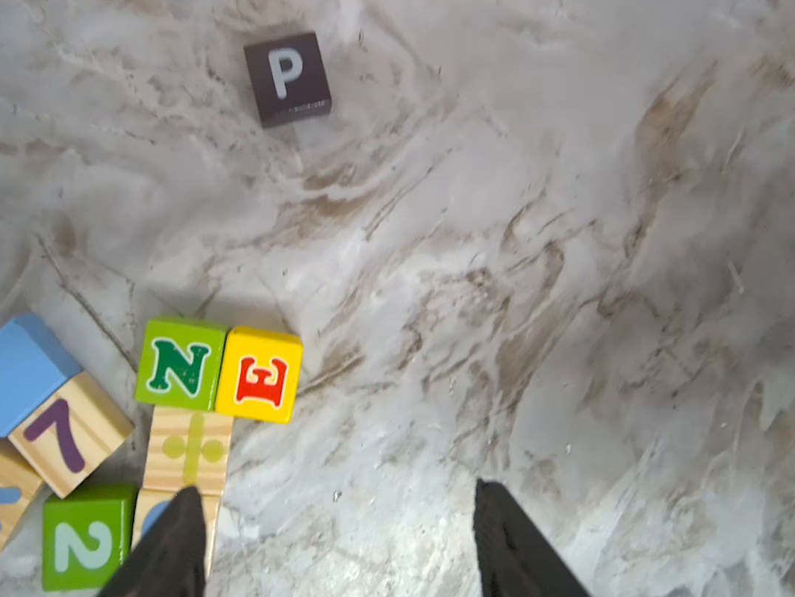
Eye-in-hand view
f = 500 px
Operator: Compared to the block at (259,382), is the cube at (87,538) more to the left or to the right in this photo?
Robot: Left.
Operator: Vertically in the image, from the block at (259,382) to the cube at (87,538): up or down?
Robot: Down.
